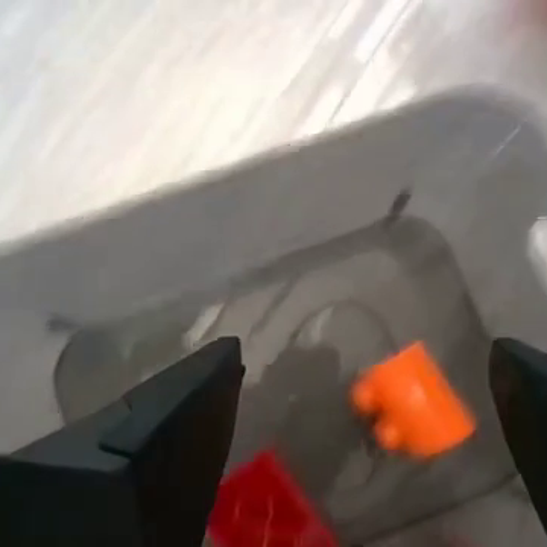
**Ignore everything else; how wide is the orange block at [412, 398] (cm)?**
The estimated width of the orange block at [412, 398] is 3.1 cm.

**Which object lies further away from the lens, the grey tray at [198, 245] or the red block at [268, 499]?**
Of the grey tray at [198, 245] and the red block at [268, 499], the more distant from the viewpoint is the grey tray.

**From where this photo was taken, how far away is the orange block at [412, 398] (cm)?**
The orange block at [412, 398] sits 15.4 cm from the camera.

